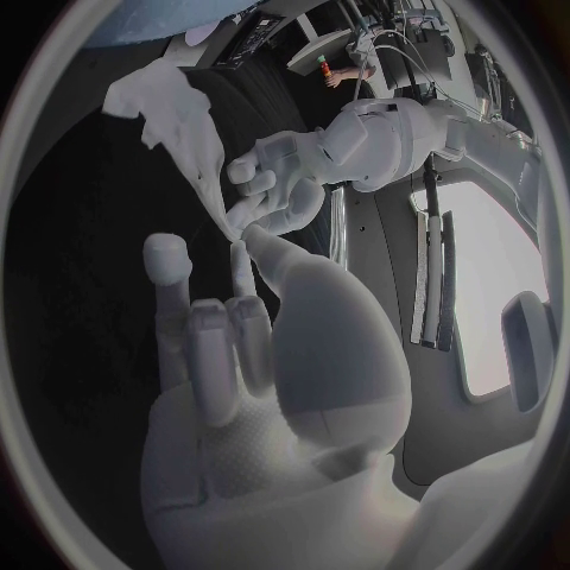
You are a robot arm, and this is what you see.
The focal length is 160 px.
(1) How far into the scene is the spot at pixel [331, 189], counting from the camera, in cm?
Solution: 253 centimeters
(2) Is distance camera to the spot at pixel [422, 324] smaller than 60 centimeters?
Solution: yes
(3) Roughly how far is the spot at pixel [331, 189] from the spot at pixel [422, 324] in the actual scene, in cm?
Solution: 263 centimeters
